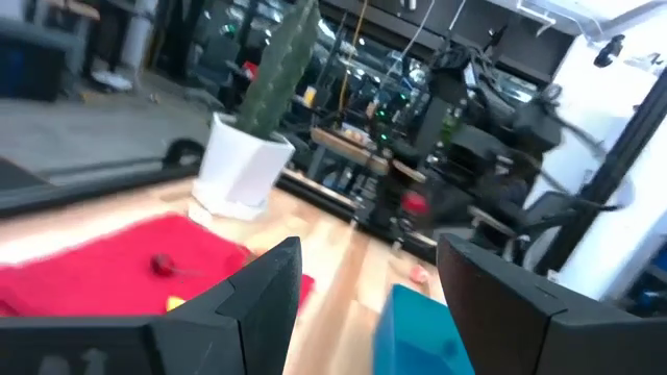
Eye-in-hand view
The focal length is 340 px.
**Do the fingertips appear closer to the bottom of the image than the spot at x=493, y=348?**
no

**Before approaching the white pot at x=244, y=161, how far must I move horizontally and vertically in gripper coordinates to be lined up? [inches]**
left by 6.1 inches / down by 3.2 inches

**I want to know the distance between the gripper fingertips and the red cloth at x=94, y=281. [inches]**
12.6 inches

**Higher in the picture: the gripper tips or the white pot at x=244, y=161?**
the white pot at x=244, y=161

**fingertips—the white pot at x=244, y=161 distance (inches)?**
17.5 inches

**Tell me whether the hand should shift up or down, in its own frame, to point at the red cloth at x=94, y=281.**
down

